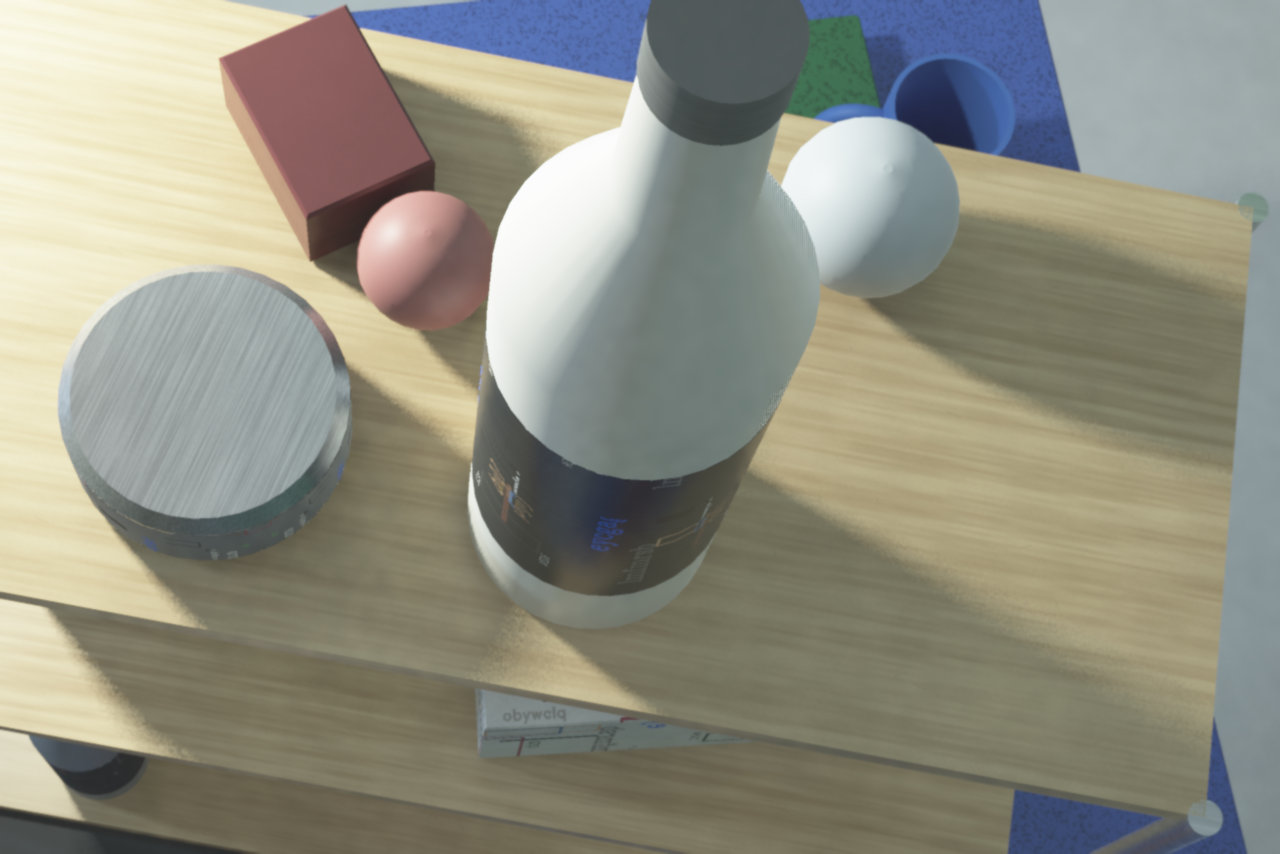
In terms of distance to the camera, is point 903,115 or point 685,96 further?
point 903,115

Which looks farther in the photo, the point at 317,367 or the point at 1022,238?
the point at 1022,238

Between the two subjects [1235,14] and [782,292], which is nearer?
[782,292]

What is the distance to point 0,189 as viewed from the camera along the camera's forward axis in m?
0.70

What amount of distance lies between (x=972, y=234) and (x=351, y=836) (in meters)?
0.54

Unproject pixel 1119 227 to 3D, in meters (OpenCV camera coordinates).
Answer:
(0.160, -0.066, 0.734)

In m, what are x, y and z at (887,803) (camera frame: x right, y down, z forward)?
(0.102, 0.155, 0.908)

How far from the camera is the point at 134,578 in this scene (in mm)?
661

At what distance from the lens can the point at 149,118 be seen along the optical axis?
0.71m

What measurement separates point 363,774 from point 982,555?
12.25 inches

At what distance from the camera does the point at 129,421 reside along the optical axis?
641mm

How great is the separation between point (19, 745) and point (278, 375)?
539 mm

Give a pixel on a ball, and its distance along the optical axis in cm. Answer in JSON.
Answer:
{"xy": [874, 205], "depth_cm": 66.7}

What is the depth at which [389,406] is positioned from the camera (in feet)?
2.25

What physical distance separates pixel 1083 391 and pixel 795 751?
0.26m

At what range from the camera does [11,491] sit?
0.67 metres

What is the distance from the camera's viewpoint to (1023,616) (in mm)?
687

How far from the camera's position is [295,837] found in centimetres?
111.5
